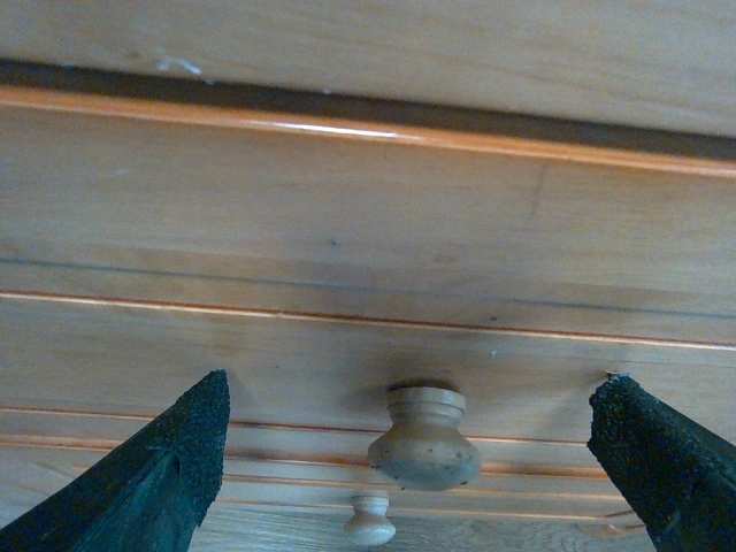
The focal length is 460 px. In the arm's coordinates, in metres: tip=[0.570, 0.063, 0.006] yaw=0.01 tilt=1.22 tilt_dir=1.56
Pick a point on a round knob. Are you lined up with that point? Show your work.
Round knob: at (369, 528)
Where the gripper would land if it went straight down: (404, 384)
Offset right in the image ≈ 0.002 m
Offset up in the image ≈ 0.002 m
Image right, in the arm's axes = (cos(yaw), sin(yaw)) = (cos(0.01), sin(0.01)) = (1.000, 0.010)
Image up, in the arm's axes = (-sin(yaw), cos(yaw)) = (-0.010, 1.000)
Move = offset right × image right + offset up × image up = 0.002 × (1.000, 0.010) + 0.002 × (-0.010, 1.000) = (0.002, 0.002) m
New position = tip + move = (0.570, 0.063) + (0.002, 0.002) = (0.572, 0.065) m
Distance to move = √(0.002² + 0.002²) = 0.003 m
Lined up (within 0.02 m)? 0.003 < 0.02, so yes
